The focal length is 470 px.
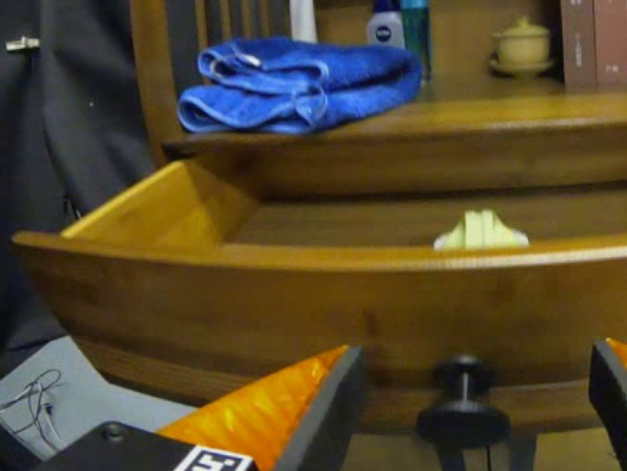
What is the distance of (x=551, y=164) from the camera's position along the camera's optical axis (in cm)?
39.1

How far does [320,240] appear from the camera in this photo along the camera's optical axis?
0.40 metres

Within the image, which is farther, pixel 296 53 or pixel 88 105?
pixel 88 105

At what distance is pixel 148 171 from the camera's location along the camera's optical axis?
1237mm

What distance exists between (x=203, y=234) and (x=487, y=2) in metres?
0.50

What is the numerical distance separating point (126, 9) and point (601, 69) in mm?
1125

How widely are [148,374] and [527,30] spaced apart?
1.779 feet

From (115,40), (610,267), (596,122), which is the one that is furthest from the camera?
(115,40)

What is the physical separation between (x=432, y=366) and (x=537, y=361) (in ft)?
0.14

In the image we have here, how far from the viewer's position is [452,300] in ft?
0.55

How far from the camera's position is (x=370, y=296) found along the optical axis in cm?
17.7

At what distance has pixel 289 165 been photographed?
0.48 m

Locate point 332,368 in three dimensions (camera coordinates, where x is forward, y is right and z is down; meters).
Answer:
(0.150, 0.003, 0.050)

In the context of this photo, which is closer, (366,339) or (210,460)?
(210,460)

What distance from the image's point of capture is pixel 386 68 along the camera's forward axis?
0.40 meters

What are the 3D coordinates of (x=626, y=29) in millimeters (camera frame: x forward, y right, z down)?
(357, 310, -241)

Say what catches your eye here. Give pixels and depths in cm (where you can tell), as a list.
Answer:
- countertop (553, 112): 30.5 cm
- dark round drawer knob (462, 399)
- folded blue towel (297, 84): 36.7 cm
- teal bottle (415, 23): 51.1 cm
- wooden cabinet (467, 55): 57.8 cm

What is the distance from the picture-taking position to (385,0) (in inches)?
21.14
